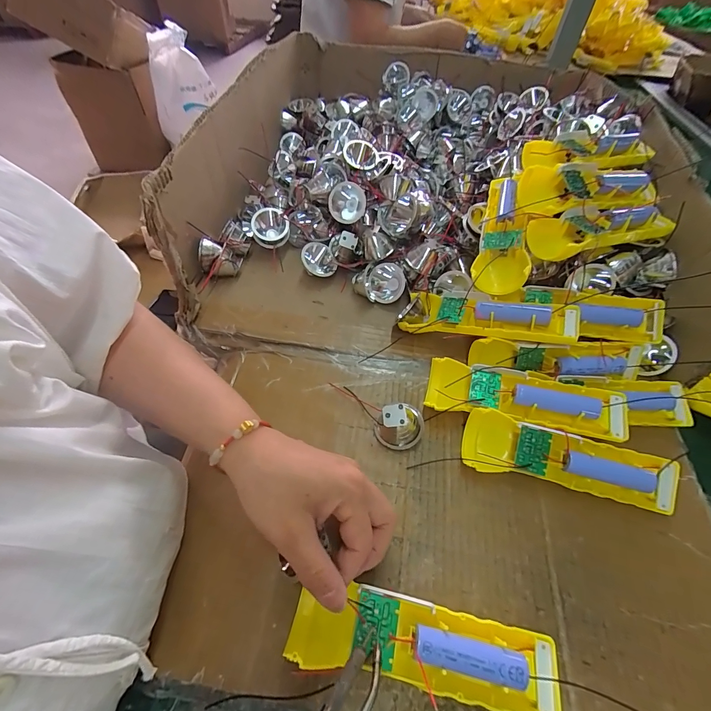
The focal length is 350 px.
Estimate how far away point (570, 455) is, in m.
0.27
